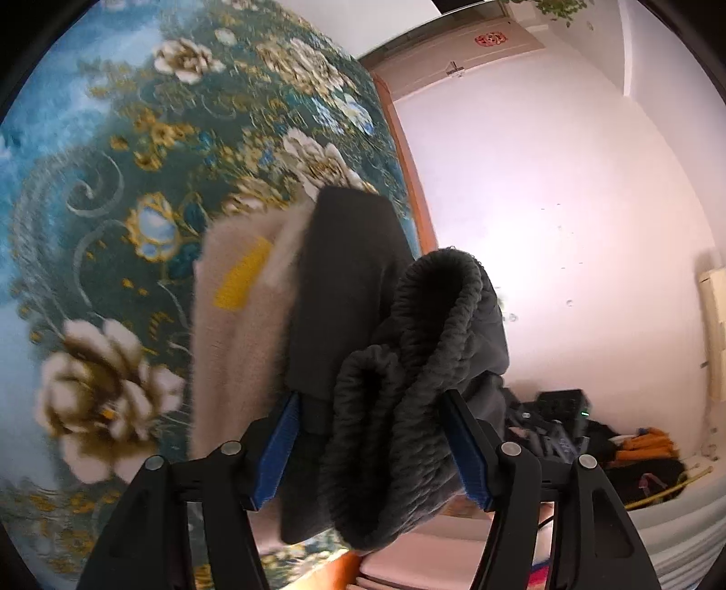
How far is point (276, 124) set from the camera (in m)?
0.424

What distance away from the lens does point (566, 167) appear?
54.05 inches

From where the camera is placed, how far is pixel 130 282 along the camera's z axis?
0.675ft

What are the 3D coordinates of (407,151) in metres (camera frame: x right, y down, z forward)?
(0.169, -0.702, 1.007)

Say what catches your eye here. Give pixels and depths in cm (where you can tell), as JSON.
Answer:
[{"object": "fuzzy beige garment", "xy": [236, 354]}, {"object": "dark grey garment", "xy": [350, 291], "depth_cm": 13.3}, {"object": "teal floral blanket", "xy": [114, 204]}, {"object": "ribbed elastic waistband", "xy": [409, 363]}]

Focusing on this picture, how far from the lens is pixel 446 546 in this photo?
743mm

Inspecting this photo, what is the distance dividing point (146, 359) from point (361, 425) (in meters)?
0.234

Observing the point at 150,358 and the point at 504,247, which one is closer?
the point at 150,358

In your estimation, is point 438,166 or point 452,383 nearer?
point 452,383

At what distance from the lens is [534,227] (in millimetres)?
1554

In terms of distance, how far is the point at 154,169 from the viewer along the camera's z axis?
232 millimetres

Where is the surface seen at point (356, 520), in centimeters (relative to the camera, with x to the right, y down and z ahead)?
(-0.5, 9.1, 10.3)

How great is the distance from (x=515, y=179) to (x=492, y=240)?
1.663 feet

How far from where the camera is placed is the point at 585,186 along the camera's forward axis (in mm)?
1309

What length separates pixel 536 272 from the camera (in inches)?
61.74

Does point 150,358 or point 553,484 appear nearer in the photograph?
point 553,484

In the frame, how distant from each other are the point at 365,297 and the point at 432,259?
3.7 cm

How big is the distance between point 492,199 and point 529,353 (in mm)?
1086
